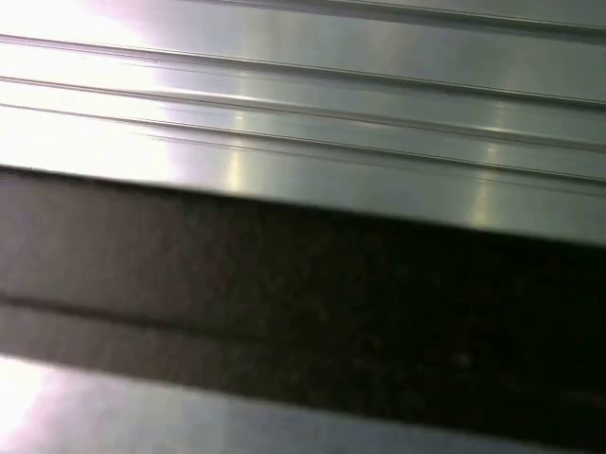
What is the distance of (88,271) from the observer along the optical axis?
194 mm

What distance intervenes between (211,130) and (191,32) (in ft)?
0.177

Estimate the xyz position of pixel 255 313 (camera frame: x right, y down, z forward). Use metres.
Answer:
(-0.023, 0.040, 0.186)

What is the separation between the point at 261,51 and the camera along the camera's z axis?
191 millimetres

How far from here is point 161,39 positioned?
0.642 feet

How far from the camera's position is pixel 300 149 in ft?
0.620

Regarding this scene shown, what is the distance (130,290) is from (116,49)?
12.8 cm

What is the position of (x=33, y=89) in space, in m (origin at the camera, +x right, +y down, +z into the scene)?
(-0.145, -0.077, 0.200)

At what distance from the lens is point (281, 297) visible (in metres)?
0.187

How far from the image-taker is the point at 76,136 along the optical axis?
0.648ft

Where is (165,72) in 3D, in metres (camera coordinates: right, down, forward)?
(-0.071, -0.084, 0.195)

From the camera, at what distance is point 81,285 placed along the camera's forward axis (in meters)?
0.193

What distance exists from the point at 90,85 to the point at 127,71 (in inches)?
0.85

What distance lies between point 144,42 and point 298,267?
14.4 cm

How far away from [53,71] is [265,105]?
0.387 ft

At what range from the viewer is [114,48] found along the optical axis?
0.198 m

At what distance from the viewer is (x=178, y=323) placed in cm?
18.7

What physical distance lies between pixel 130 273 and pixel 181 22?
0.134 m
